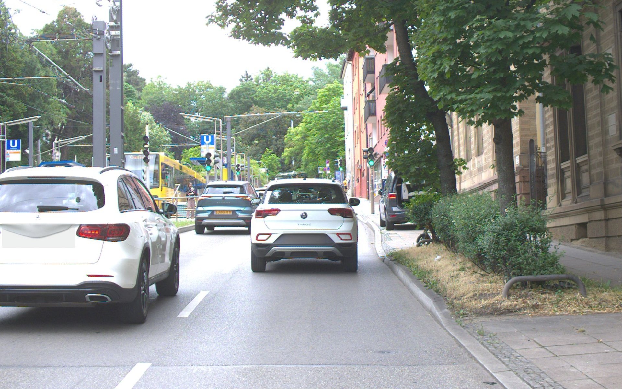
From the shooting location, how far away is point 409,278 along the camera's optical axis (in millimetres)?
16959

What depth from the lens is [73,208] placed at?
10.2 meters

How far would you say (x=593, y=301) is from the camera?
11.6 m

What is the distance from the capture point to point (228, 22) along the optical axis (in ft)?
64.2

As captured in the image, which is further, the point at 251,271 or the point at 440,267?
the point at 251,271

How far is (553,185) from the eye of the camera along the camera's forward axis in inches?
1038

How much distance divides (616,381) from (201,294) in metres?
7.46

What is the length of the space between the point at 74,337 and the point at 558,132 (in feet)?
49.5

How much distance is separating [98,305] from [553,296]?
479 cm

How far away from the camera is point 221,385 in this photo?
27.1 feet

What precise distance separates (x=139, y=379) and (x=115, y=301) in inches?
68.5

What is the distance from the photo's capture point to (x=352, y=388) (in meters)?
8.22

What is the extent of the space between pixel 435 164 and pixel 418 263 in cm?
288

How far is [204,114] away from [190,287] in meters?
42.5

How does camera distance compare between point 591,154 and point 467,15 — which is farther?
point 591,154

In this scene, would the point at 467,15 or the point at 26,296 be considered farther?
the point at 467,15

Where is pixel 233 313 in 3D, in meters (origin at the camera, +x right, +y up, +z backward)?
(-0.86, -1.40, -12.64)

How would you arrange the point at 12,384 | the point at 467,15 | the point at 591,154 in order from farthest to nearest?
the point at 591,154
the point at 467,15
the point at 12,384

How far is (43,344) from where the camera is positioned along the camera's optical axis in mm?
10172

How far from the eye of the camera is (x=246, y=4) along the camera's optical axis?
1970cm

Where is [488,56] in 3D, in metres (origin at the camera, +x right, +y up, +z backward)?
(1.86, 1.39, -11.52)

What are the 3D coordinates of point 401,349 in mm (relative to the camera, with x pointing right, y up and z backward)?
(842, -1443, -10119)

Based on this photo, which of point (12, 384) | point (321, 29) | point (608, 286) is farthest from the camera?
point (321, 29)
